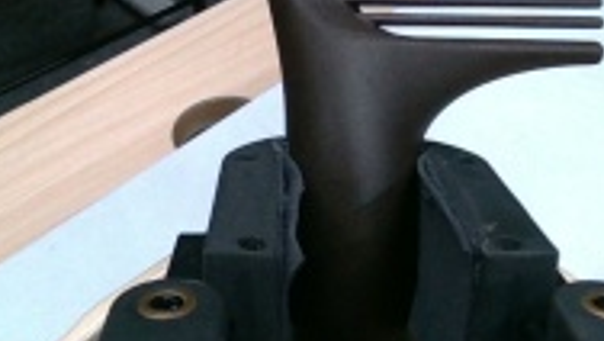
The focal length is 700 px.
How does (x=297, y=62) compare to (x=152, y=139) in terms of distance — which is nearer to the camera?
(x=297, y=62)

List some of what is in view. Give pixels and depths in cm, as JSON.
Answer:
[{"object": "dark brown comb", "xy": [377, 56], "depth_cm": 9.9}]

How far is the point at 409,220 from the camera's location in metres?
0.10

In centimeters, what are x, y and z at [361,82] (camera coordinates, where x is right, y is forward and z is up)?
(0.8, 9.9, 1.2)

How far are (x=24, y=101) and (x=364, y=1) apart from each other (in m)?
1.31

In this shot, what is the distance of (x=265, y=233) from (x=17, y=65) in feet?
4.70

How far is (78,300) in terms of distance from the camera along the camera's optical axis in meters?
0.24

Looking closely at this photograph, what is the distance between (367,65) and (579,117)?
0.24m

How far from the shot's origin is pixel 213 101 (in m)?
0.35

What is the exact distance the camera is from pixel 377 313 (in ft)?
0.33

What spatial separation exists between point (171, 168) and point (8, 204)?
79 millimetres

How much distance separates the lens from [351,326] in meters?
0.10

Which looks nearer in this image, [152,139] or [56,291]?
[56,291]

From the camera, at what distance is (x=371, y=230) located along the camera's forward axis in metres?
0.10

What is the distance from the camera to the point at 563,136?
301 mm

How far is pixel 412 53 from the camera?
0.10m

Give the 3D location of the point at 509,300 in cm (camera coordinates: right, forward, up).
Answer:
(2.4, 8.0, -1.5)

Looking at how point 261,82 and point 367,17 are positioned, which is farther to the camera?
point 261,82
